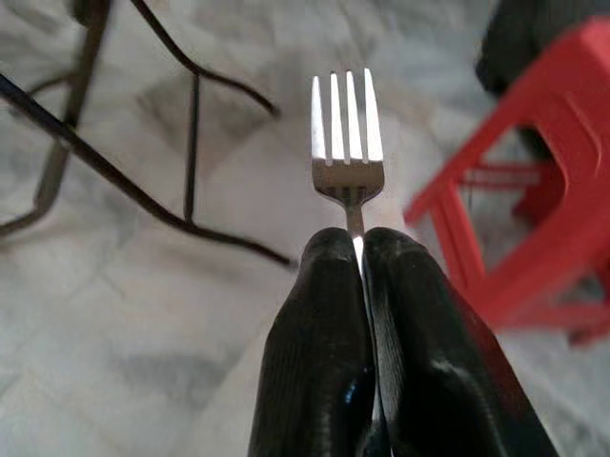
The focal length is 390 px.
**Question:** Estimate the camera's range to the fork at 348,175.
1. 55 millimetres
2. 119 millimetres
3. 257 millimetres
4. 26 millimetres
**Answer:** 2. 119 millimetres

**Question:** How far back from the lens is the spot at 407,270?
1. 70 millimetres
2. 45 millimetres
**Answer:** 1. 70 millimetres

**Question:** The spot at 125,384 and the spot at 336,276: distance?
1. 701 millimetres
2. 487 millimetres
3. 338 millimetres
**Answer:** 1. 701 millimetres

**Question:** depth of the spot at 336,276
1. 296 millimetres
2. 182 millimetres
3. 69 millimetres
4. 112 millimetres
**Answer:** 3. 69 millimetres

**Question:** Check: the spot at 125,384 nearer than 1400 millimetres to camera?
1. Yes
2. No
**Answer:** 1. Yes

